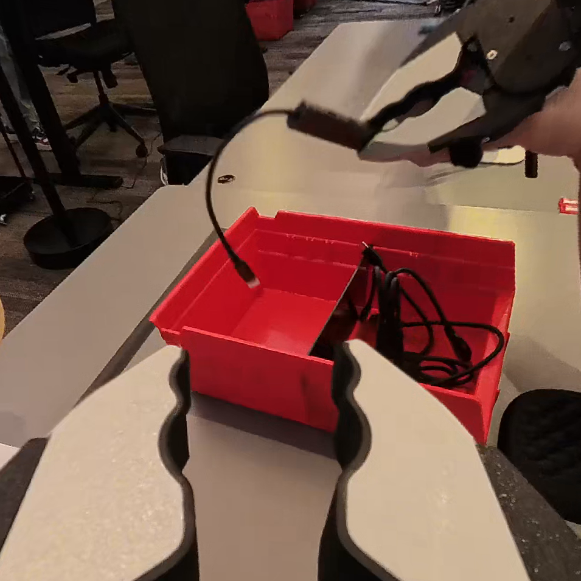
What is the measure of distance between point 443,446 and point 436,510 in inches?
0.66

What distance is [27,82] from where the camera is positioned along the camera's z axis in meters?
2.380

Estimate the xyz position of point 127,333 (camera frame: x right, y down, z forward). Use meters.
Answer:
(-0.197, 0.058, 0.578)

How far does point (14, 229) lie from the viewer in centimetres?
234.9

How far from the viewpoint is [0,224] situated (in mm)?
2404

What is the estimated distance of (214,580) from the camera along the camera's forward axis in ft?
1.098

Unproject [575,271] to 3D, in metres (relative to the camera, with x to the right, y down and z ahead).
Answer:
(0.339, -0.013, 0.619)

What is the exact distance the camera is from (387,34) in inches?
66.05

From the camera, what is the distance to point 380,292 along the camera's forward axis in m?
0.448

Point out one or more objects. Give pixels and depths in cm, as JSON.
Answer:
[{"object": "grey table", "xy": [64, 347], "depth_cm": 56.6}, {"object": "red bin", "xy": [380, 230], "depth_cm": 53.5}, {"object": "hub", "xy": [323, 123], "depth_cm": 38.3}]

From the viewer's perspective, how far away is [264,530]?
0.366 m

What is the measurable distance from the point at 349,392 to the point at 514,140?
0.353 metres

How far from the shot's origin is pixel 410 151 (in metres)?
0.387
